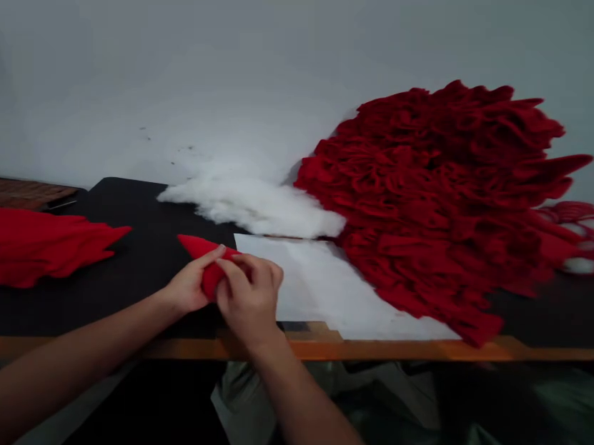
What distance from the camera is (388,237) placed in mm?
557

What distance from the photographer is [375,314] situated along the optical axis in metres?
0.495

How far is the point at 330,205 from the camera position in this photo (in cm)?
62.0

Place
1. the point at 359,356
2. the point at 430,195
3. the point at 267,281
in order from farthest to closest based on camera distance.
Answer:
the point at 430,195 → the point at 359,356 → the point at 267,281

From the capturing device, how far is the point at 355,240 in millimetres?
595

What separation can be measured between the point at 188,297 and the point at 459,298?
52.1 centimetres

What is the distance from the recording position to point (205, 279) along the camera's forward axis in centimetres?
27.8

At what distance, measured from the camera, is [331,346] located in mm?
384

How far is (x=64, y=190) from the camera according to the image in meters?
0.390

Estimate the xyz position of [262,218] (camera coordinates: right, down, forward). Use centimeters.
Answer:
(-8.2, -1.1, 55.4)

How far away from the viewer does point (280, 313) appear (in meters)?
0.391

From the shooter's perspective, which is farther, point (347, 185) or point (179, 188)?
point (347, 185)

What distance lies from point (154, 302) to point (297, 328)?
0.238 metres

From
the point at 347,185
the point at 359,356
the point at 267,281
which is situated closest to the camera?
the point at 267,281

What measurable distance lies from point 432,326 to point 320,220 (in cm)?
31.7

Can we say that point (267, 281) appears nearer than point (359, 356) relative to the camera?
Yes

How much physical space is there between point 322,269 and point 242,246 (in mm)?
188

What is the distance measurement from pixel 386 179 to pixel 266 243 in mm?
300

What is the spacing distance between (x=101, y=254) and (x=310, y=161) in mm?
608

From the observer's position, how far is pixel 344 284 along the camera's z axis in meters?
0.539

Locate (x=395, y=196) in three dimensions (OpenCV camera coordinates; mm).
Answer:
(173, -67, 522)

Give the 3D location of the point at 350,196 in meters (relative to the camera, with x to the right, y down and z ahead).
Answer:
(0.110, -0.079, 0.585)

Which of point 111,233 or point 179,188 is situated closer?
point 111,233
